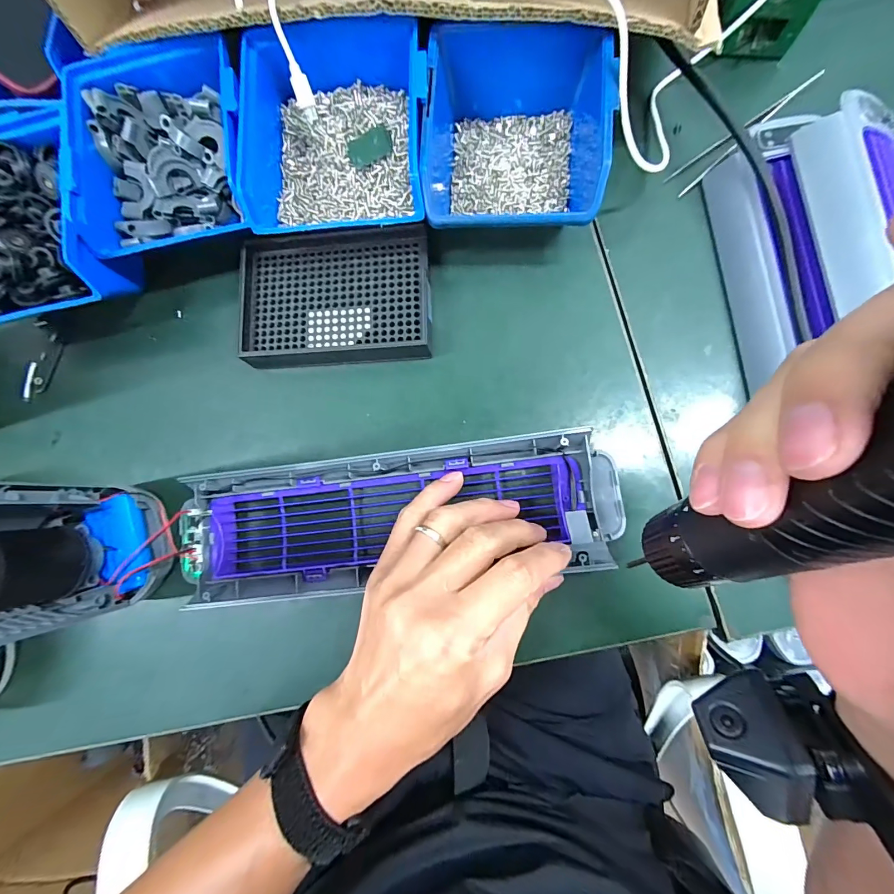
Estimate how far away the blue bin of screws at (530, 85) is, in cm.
26.7
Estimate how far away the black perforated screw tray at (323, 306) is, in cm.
29.2
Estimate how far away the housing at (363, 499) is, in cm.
26.4
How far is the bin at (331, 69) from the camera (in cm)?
27.2
